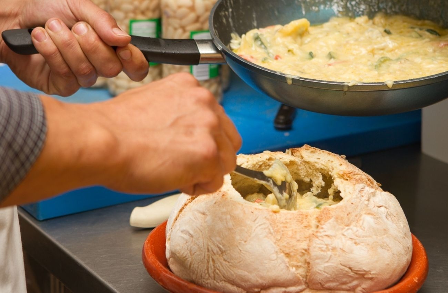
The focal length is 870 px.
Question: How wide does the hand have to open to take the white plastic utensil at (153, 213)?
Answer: 2.5 centimetres.

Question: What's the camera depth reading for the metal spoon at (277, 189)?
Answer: 80.3 centimetres.

